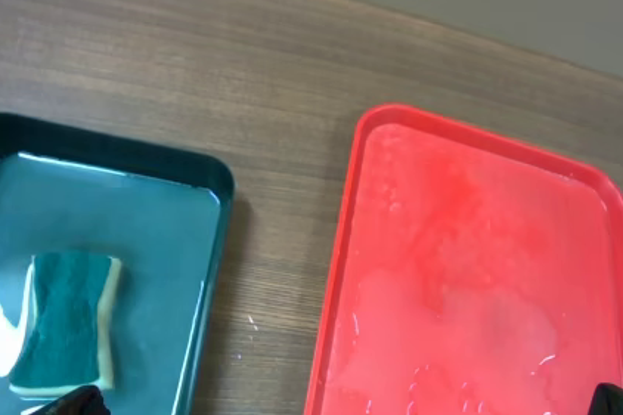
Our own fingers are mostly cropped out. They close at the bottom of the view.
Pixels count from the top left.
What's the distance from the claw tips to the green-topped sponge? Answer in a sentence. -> The Euclidean distance from the gripper fingertips to the green-topped sponge is 10.5 in.
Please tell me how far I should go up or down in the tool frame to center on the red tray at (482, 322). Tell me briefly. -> It's 6.7 in down in the gripper's frame.
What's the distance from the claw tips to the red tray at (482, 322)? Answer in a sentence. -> The Euclidean distance from the gripper fingertips to the red tray is 13.3 in.
